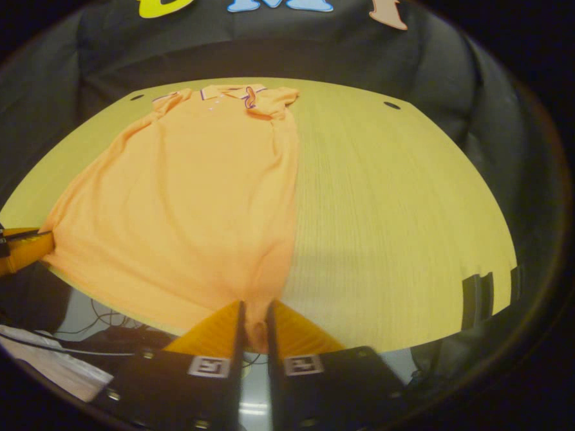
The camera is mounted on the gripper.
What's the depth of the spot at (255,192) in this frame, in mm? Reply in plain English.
From the viewpoint of this photo, the spot at (255,192) is 212 mm away.
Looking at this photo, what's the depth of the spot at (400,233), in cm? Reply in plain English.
The estimated depth of the spot at (400,233) from the camera is 20.0 cm.
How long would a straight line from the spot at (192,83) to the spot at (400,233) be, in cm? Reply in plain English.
The 3D distance between the spot at (192,83) and the spot at (400,233) comes to 75.7 cm.
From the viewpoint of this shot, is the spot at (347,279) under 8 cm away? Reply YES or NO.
NO.
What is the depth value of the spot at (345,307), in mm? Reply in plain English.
The z-distance from the camera to the spot at (345,307) is 149 mm.
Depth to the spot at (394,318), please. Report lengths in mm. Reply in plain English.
The camera is separated from the spot at (394,318) by 143 mm.
